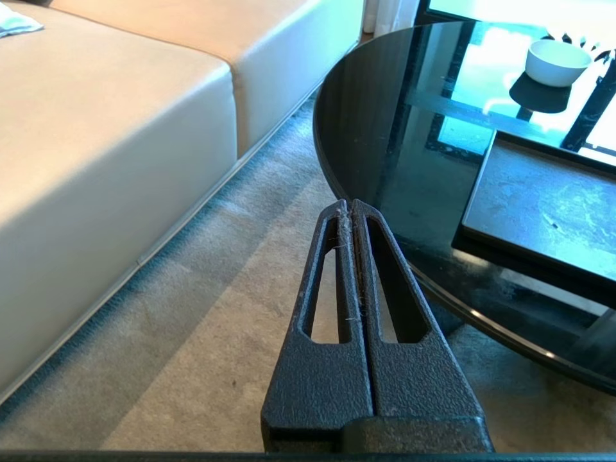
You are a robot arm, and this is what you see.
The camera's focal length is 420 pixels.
**Compute the depth of the spot at pixel (264, 376) in camera coordinates.
[A] 341.0 centimetres
[B] 82.8 centimetres
[C] 40.8 centimetres
[D] 168.0 centimetres**
[B] 82.8 centimetres

**What depth would a depth sensor at the camera report for the spot at pixel (88, 214)?
[A] 44.9 centimetres
[B] 21.3 centimetres
[C] 65.1 centimetres
[D] 30.9 centimetres**
[C] 65.1 centimetres

**Find the distance between the spot at pixel (70, 252) and the camera.
[A] 45.2 centimetres
[B] 21.9 centimetres
[C] 31.5 centimetres
[D] 64.8 centimetres**
[D] 64.8 centimetres

**Depth estimate for the spot at pixel (171, 252), please.
[A] 53.3 centimetres
[B] 74.9 centimetres
[C] 105.4 centimetres
[D] 148.2 centimetres**
[C] 105.4 centimetres

**In this image, which is closer: the spot at pixel (157, 292) or the spot at pixel (161, 130)?
[A] the spot at pixel (161, 130)
[B] the spot at pixel (157, 292)**
[A] the spot at pixel (161, 130)

**Where along the depth axis is the spot at pixel (52, 391), counting from the camera?
[A] 79.2 centimetres
[B] 56.5 centimetres**
[A] 79.2 centimetres

